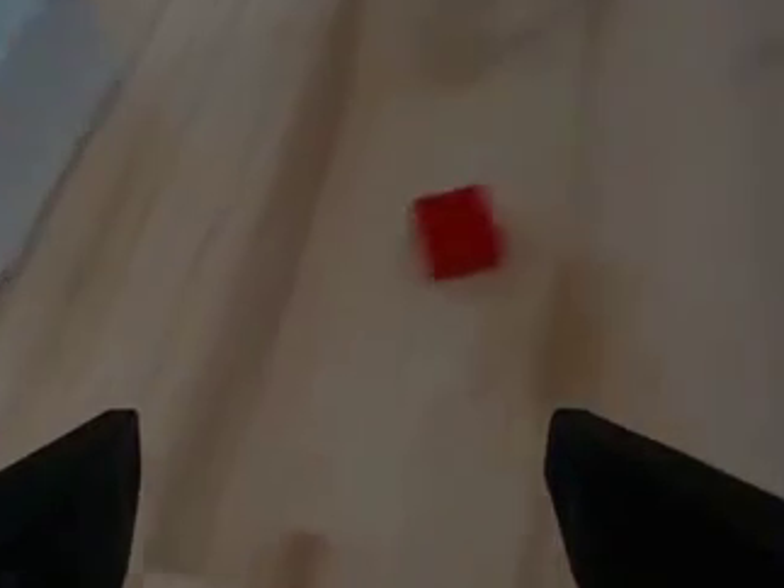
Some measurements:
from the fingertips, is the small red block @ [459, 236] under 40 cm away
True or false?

true

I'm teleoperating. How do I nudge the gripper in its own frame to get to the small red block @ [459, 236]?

right: 6.2 cm, down: 2.5 cm, forward: 22.3 cm

